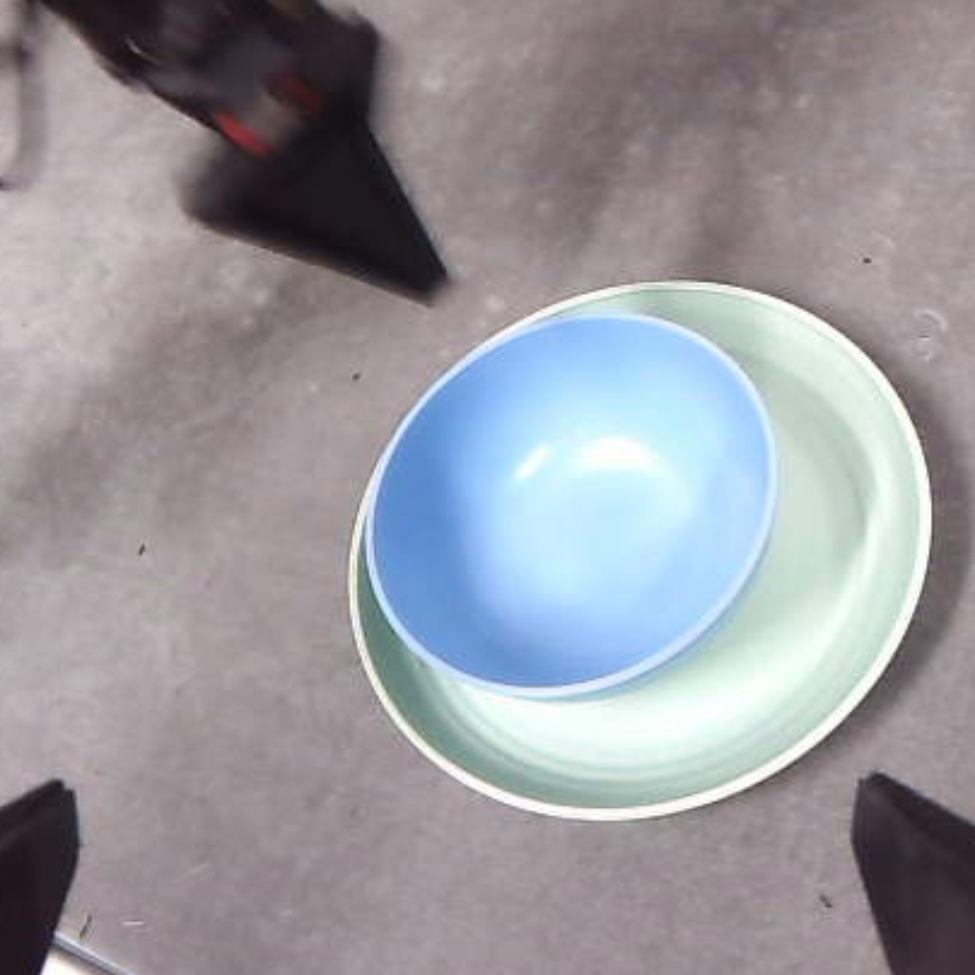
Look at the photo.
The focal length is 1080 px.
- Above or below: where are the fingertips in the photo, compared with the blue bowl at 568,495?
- In the photo, the fingertips are below the blue bowl at 568,495.
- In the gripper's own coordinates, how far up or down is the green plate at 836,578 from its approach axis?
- Move the gripper 65 millimetres down.
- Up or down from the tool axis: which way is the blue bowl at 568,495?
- Move the gripper down.
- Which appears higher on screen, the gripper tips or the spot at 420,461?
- In the image, the spot at 420,461 appears higher than the gripper tips.
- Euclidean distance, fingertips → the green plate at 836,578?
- About 263 millimetres.
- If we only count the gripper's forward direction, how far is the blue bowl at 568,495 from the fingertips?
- The blue bowl at 568,495: 286 millimetres.
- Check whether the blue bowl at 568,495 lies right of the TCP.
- Yes
